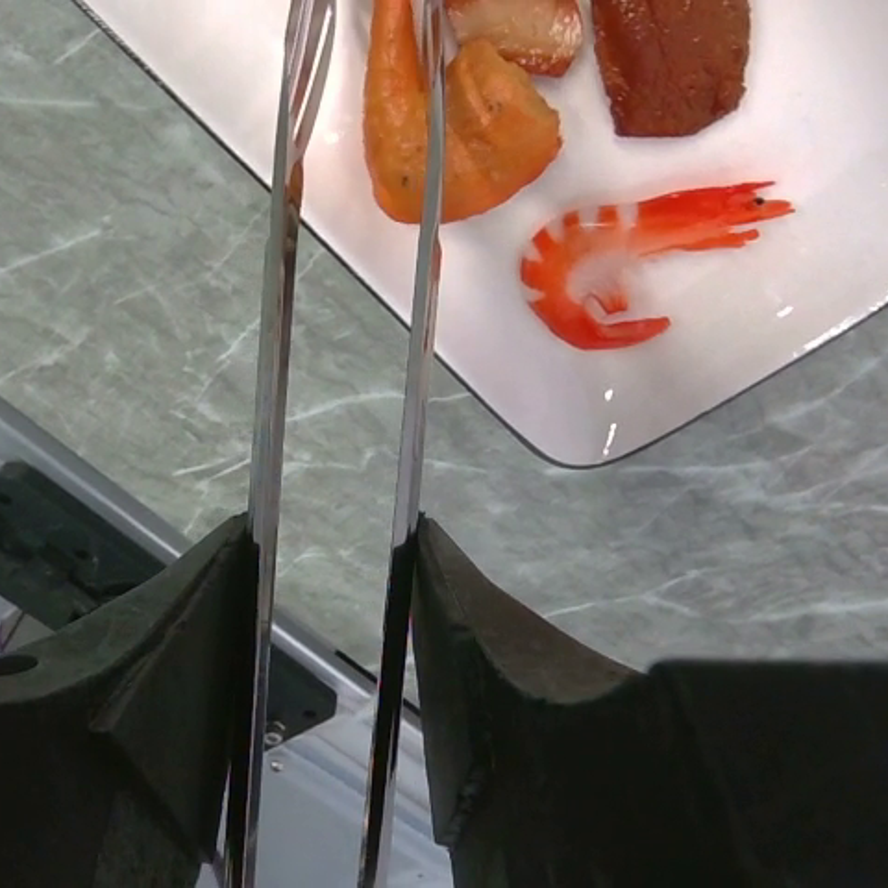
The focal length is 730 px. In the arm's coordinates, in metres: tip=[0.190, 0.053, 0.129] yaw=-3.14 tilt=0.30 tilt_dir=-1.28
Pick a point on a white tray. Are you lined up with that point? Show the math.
White tray: pixel (833, 121)
Going straight down, the gripper lands at: (375, 296)
Error right in the image ~ 0.123 m
Error up in the image ~ 0.062 m
Image right, in the arm's axes = (cos(yaw), sin(yaw)) = (cos(-3.14), sin(-3.14)) = (-1.000, -0.002)
Image up, in the arm's axes = (-sin(yaw), cos(yaw)) = (0.002, -1.000)
Move = error right * image right + error up * image up = 0.123 * (-1.000, -0.002) + 0.062 * (0.002, -1.000) = (-0.123, -0.062) m
New position = tip + move = (0.190, 0.053) + (-0.123, -0.062) = (0.067, -0.009) m
Length of the move = sqrt((-0.123)**2 + (-0.062)**2) = 0.138 m
Lined up (within 0.02 m)? 0.138 >= 0.02, so no
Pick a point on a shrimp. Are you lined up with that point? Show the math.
Shrimp: pixel (681, 221)
Going straight down, the gripper lands at: (375, 296)
Error right in the image ~ 0.088 m
Error up in the image ~ 0.036 m
Image right, in the arm's axes = (cos(yaw), sin(yaw)) = (cos(-3.14), sin(-3.14)) = (-1.000, -0.002)
Image up, in the arm's axes = (-sin(yaw), cos(yaw)) = (0.002, -1.000)
Move = error right * image right + error up * image up = 0.088 * (-1.000, -0.002) + 0.036 * (0.002, -1.000) = (-0.088, -0.036) m
New position = tip + move = (0.190, 0.053) + (-0.088, -0.036) = (0.102, 0.017) m
Length of the move = sqrt((-0.088)**2 + (-0.036)**2) = 0.095 m
Lined up (within 0.02 m)? 0.095 >= 0.02, so no
